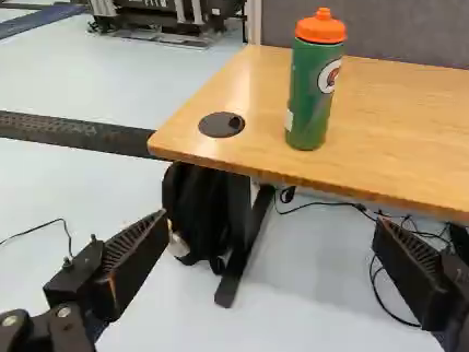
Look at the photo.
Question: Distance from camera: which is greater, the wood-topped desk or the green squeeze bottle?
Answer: The wood-topped desk.

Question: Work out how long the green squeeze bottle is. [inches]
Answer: Roughly 8.3 in.

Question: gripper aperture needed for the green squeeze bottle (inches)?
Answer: Roughly 2.6 in.

